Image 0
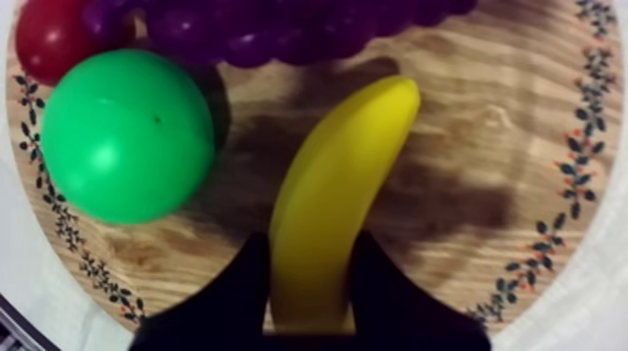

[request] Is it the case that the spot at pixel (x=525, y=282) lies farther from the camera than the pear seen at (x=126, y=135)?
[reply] yes
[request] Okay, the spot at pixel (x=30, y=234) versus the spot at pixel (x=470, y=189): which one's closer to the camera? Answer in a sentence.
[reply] It's the spot at pixel (x=470, y=189).
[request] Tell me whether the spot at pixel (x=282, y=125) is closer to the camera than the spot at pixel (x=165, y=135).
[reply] no
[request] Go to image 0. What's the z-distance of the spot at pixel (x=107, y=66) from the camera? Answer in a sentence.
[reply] It's roughly 9.0 cm from the lens.
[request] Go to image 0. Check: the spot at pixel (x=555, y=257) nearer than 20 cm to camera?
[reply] yes
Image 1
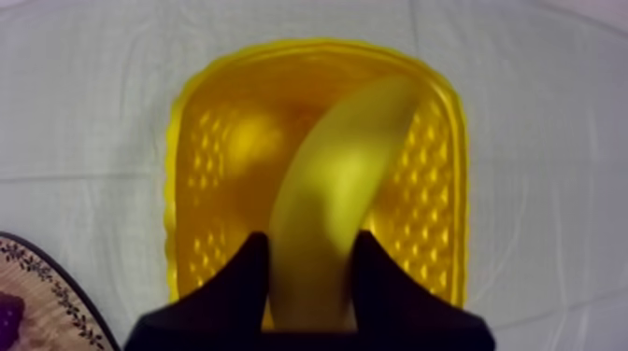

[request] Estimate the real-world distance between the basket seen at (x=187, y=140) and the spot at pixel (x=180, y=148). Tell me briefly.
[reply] 1.1 cm or so.
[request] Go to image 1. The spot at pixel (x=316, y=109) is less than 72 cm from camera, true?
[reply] yes
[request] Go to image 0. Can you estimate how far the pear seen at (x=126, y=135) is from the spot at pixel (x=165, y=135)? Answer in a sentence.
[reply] I'd say 1.2 cm.
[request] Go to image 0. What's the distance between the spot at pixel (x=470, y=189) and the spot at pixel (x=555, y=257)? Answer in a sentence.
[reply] That's roughly 5.9 cm.
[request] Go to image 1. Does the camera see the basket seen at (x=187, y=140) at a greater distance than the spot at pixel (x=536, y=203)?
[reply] no
